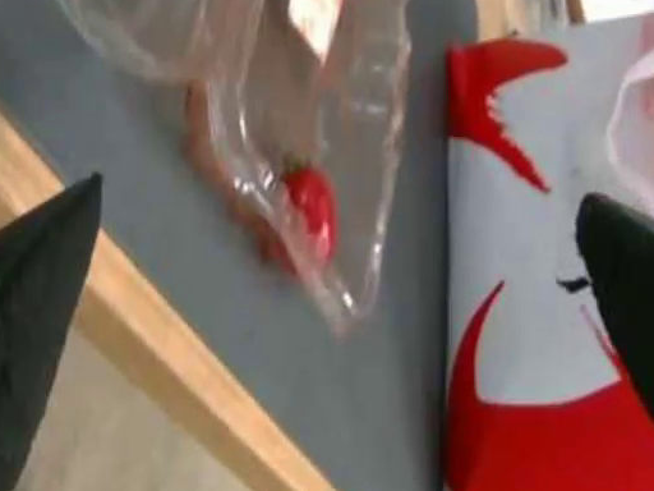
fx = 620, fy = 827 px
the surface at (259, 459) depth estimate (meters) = 0.213
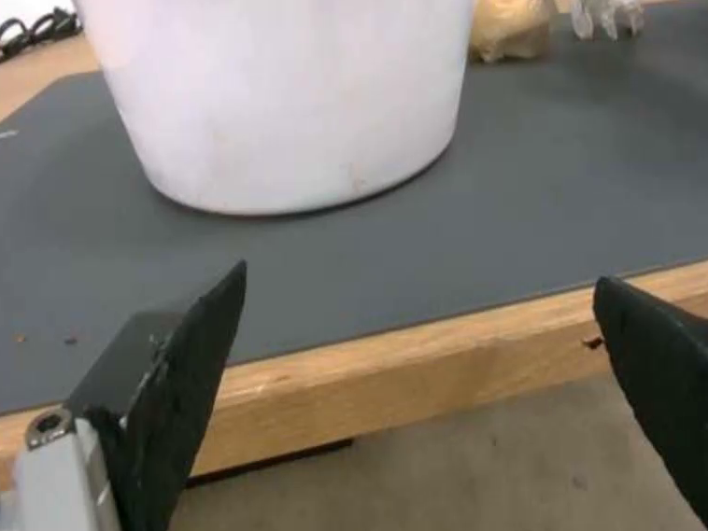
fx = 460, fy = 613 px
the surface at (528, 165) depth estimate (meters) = 0.235
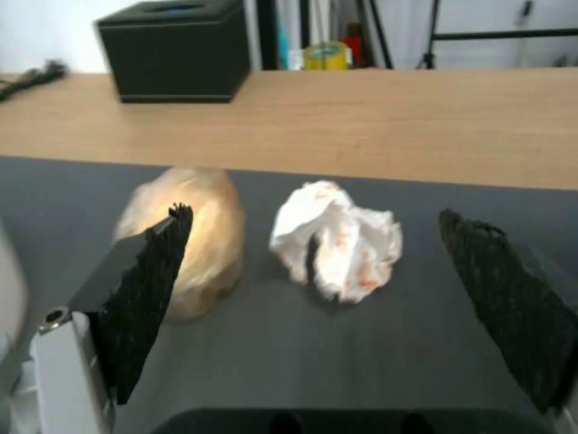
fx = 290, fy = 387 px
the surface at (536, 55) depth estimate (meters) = 2.333
